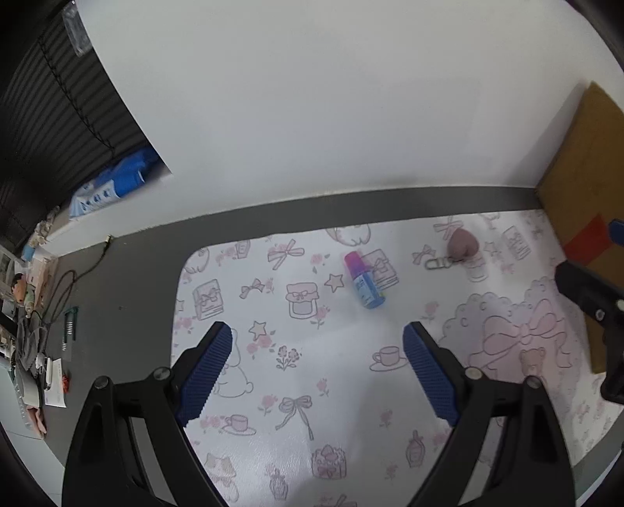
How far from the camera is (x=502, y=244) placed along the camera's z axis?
22.2 cm

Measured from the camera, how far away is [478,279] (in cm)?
21.0

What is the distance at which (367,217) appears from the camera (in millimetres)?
261

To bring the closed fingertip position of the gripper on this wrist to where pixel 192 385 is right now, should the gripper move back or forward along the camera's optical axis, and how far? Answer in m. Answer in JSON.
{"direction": "back", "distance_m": 0.062}

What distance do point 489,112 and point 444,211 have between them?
131mm

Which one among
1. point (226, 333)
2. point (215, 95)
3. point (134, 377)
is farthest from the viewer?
point (134, 377)

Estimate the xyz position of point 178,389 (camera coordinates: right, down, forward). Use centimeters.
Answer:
(-4.7, 4.4, 6.2)

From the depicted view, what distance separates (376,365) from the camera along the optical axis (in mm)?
192

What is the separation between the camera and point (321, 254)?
0.814ft

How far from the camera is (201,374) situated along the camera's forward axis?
0.076 m

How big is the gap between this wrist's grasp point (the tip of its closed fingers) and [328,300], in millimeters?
95

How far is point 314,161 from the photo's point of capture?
23.6cm

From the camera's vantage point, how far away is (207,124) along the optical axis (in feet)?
0.592

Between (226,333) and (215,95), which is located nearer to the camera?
(226,333)

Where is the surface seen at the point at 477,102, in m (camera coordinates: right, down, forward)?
(0.153, -0.149, 0.156)

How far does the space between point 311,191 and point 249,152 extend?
89 millimetres

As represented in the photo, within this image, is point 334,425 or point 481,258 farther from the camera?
point 481,258

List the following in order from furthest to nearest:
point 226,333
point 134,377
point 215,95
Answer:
point 134,377 > point 215,95 > point 226,333

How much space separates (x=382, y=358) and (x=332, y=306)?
0.068 m

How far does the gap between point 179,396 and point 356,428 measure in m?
0.168

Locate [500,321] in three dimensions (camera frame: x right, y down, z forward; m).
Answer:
(0.186, 0.065, 0.186)

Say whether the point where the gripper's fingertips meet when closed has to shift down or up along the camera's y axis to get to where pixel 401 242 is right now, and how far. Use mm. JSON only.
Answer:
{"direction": "up", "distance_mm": 51}

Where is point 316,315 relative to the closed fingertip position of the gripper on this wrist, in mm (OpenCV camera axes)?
(-2, 19, 90)

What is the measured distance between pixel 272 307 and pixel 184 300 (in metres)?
0.112

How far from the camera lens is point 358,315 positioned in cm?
21.4

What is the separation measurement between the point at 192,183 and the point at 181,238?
0.277 ft

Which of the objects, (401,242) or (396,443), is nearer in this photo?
(396,443)
